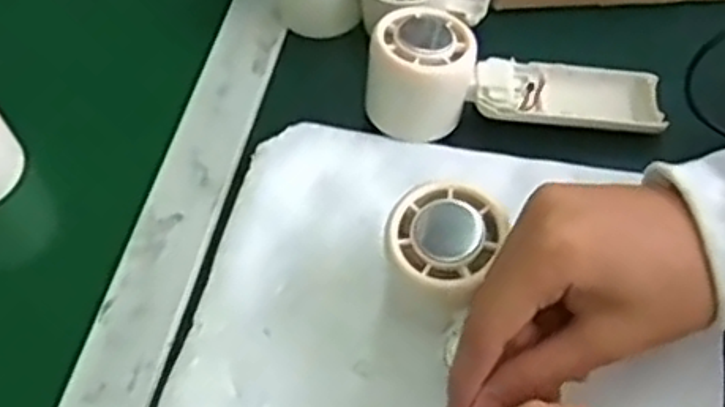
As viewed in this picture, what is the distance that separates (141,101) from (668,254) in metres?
0.602

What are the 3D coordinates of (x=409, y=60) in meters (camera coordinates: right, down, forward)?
(0.025, -0.074, 0.462)

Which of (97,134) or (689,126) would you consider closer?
(689,126)

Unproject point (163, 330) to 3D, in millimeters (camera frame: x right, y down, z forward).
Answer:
(-95, 61, 454)

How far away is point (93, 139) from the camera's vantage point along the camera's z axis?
33.29 inches

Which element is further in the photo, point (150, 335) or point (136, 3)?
point (136, 3)

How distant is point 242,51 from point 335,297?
0.603 ft

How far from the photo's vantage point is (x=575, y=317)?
1.192 feet

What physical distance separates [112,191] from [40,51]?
140mm

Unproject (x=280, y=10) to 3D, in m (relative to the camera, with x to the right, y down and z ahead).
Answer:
(-0.050, -0.120, 0.557)

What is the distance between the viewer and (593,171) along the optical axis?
478mm

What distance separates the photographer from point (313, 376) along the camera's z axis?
427 mm

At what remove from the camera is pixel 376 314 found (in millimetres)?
443

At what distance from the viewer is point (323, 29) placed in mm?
553

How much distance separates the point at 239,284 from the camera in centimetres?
45.7

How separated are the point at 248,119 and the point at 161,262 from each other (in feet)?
0.320

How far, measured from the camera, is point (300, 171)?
488mm

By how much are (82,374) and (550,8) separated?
33.3 cm

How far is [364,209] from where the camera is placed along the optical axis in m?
0.473

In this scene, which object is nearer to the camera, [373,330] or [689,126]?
[373,330]

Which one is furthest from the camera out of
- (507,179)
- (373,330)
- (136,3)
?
(136,3)

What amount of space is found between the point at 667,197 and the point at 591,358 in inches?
2.86

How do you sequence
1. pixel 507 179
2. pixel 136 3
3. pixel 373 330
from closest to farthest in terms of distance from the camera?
pixel 373 330
pixel 507 179
pixel 136 3
